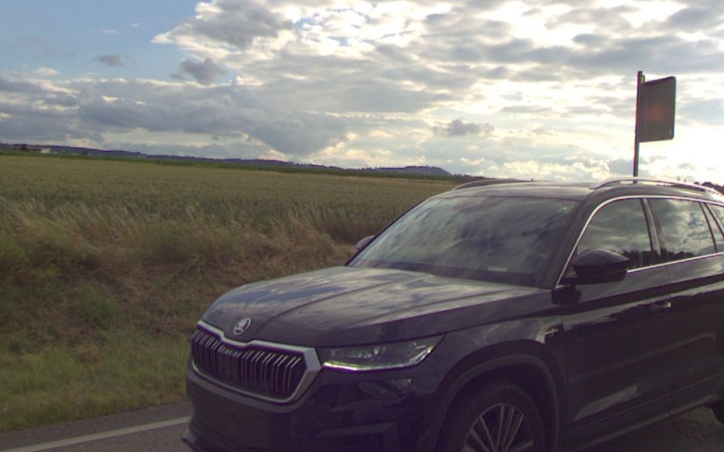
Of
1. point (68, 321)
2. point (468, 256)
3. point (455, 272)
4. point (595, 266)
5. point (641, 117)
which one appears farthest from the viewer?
point (641, 117)

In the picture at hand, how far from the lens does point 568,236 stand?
13.3ft

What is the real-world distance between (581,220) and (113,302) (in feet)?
22.9

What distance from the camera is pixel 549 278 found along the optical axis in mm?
3908

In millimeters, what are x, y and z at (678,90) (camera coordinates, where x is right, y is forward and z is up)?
(5140, 12466, 2121)

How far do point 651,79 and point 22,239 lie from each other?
10100 millimetres

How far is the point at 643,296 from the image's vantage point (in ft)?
13.7

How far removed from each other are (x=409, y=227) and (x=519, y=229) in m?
0.86

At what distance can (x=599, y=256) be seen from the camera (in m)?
4.82

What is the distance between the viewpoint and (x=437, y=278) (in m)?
3.83

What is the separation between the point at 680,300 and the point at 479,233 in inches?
59.6

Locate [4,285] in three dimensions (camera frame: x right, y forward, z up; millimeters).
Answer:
(-4234, 9180, -682)

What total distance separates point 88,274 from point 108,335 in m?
1.44

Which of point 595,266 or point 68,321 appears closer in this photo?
point 595,266

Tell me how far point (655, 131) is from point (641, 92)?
0.70 m

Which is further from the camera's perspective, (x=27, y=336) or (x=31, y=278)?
(x=31, y=278)

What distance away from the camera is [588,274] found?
396 cm

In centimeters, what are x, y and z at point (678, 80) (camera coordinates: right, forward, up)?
(515, 1247, 228)

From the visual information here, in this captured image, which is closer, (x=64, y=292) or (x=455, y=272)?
(x=455, y=272)

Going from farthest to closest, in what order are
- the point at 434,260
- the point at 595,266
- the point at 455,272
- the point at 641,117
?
the point at 641,117 → the point at 434,260 → the point at 455,272 → the point at 595,266

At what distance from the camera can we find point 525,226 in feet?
17.7

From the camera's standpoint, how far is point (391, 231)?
5149 millimetres

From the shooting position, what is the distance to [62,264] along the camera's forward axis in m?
9.82
